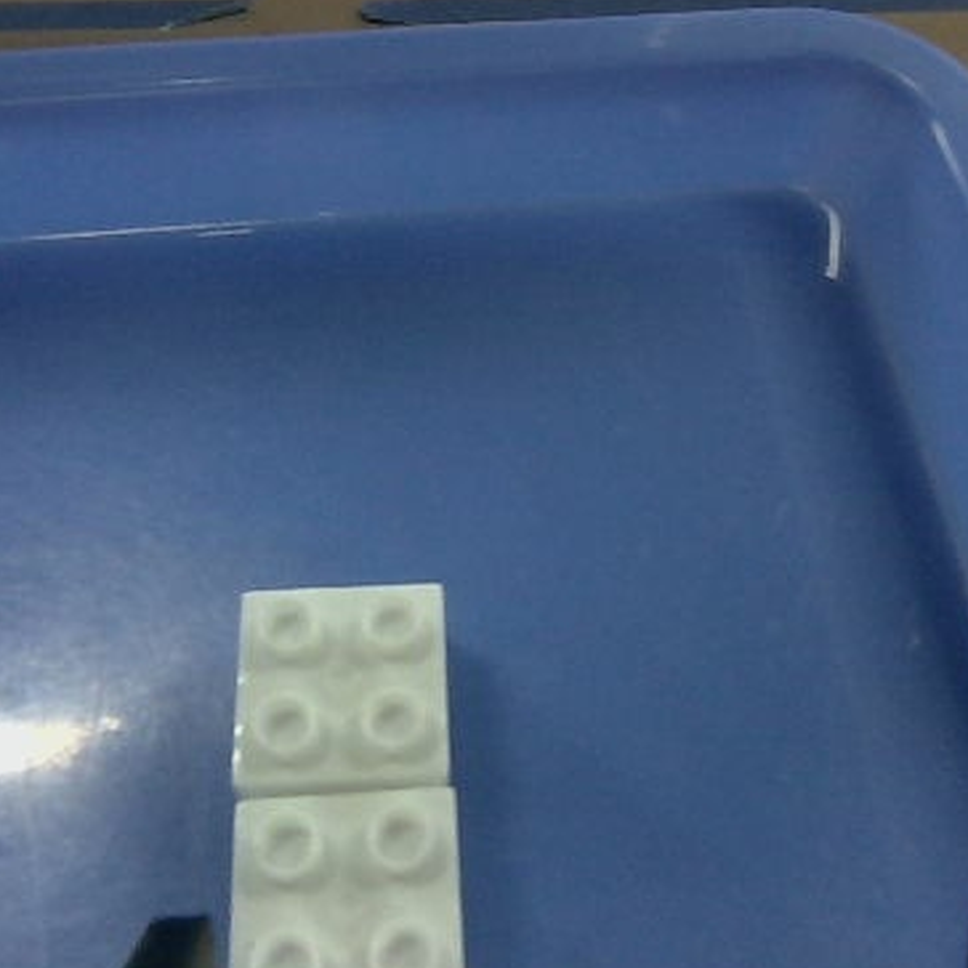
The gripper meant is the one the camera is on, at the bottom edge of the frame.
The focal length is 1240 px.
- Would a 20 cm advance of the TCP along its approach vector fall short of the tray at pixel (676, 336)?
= no
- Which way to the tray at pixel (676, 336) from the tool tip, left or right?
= right
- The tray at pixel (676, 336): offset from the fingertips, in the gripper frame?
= 2.5 cm to the right, then 7.9 cm up, then 10.1 cm forward
